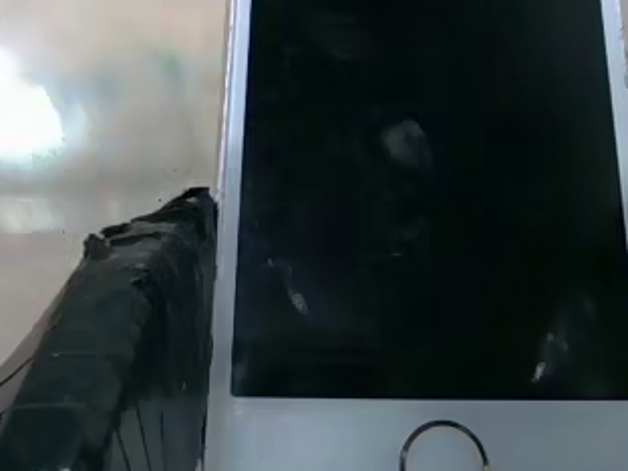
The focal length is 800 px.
Q1. What's the camera depth reading for point (x=562, y=19)?
(A) 19 centimeters
(B) 11 centimeters
A1. (B) 11 centimeters

Q2. I want to know how far point (x=321, y=413) is from point (x=608, y=153).
(A) 8 centimeters
(B) 5 centimeters
(C) 3 centimeters
A2. (B) 5 centimeters

Q3. Point (x=397, y=300) nearer to the lens than point (x=141, y=288)?
(A) No
(B) Yes
A3. (A) No

Q4. What distance is point (x=71, y=280) from the camera at?
(A) 2 centimeters
(B) 8 centimeters
(C) 4 centimeters
A4. (B) 8 centimeters

Q5. How far into the scene is point (x=321, y=413), counting from the camera?
(A) 6 centimeters
(B) 9 centimeters
A5. (B) 9 centimeters

